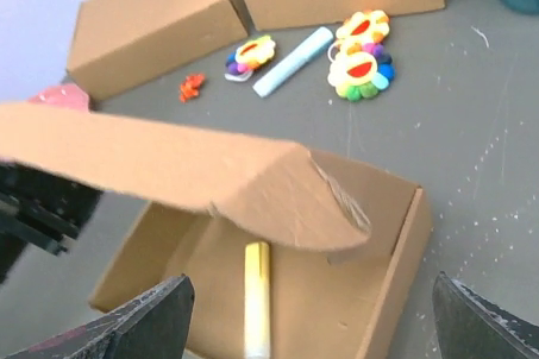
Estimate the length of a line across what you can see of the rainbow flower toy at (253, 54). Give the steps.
True size: about 8.0 cm
Edges: (225, 78), (272, 39)
Size in the image = sqrt((272 - 225)^2 + (78 - 39)^2) = 61 px
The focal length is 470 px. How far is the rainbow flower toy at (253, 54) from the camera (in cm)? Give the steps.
Depth = focal length * true size / size in the image = 470 * 8.0 / 61 = 61.6 cm
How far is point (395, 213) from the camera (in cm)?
34.9
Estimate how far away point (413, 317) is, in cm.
38.0
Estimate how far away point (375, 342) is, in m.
0.34
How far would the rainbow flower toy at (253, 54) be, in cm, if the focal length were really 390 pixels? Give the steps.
Depth = focal length * true size / size in the image = 390 * 8.0 / 61 = 51.1 cm
